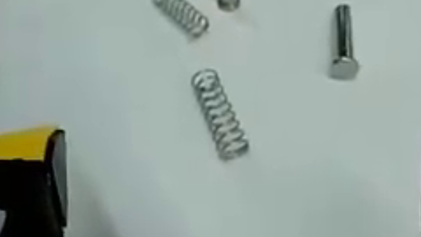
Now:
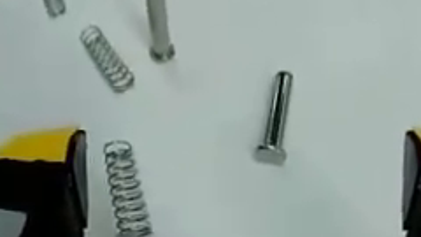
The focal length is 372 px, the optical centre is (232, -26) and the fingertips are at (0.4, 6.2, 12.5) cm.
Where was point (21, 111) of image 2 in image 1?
[98, 69]
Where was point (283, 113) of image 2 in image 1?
[348, 33]
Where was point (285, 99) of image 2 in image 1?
[348, 24]
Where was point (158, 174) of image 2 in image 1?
[245, 100]
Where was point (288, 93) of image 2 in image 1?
[349, 20]
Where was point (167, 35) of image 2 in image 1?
out of view
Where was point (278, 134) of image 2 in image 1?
[347, 48]
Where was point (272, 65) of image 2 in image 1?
[329, 4]
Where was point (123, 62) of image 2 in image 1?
[197, 10]
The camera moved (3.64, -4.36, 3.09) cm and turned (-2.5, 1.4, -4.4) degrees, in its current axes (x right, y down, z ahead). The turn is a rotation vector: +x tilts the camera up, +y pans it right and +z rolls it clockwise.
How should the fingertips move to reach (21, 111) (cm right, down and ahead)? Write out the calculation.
Match in image 1: (98, 69)
Lens distortion: too large to triangulate
Estimated depth ~ 19.1 cm
Right of the camera ~ -13.0 cm
Down from the camera ~ 8.5 cm
Offset = (right, down, depth) - fingertips = (-13.0, 8.5, 19.1) - (0.4, 6.2, 12.5) = (-13.4, 2.3, 6.6) cm
Would the fingertips close on that exact spot? no
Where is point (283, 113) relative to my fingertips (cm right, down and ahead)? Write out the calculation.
Match in image 1: (348, 33)
Lens distortion: small
Corrected for the turn = (348, 33) rotated by (2.5, -1.4, 4.4) degrees = (333, 24)
Parallax in y = 24 - 113 = -89 px
Pixels from centre = 24 - (-26) = 50 px
Depth = (focal length * move down - pixels from centre * move ahead) / parallax = (372 * (-4.36) - 50 * 3.09) / (-89) = (-1621.92 - 154.5) / (-89) = -1776.42 / (-89) = 20.0 cm
Right of the camera ~ 2.9 cm
Down from the camera ~ 7.9 cm
Offset = (right, down, depth) - fingertips = (2.9, 7.9, 20.0) - (0.4, 6.2, 12.5) = (2.5, 1.7, 7.5) cm
Would the fingertips close on that exact spot? no
